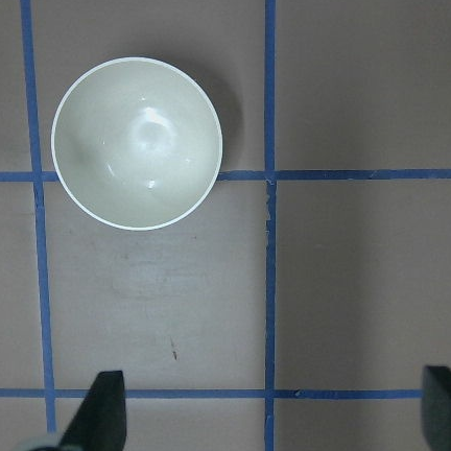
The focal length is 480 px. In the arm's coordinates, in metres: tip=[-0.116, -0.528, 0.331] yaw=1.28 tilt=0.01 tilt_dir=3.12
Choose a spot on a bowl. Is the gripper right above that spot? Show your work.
Bowl: pixel (138, 137)
Going straight down, the gripper lands at: (247, 224)
Gap right in the image ≈ -0.109 m
Gap up in the image ≈ 0.093 m
Image right, in the arm's axes = (cos(yaw), sin(yaw)) = (cos(1.28), sin(1.28)) = (0.287, 0.958)
Image up, in the arm's axes = (-sin(yaw), cos(yaw)) = (-0.958, 0.287)
Move = gap right × image right + gap up × image up = -0.109 × (0.287, 0.958) + 0.093 × (-0.958, 0.287) = (-0.120, -0.078) m
New position = tip + move = (-0.116, -0.528) + (-0.120, -0.078) = (-0.236, -0.606) m
Length of the move = √((-0.120)² + (-0.078)²) = 0.143 m
Lined up (within 0.02 m)? 0.143 ≥ 0.02, so no
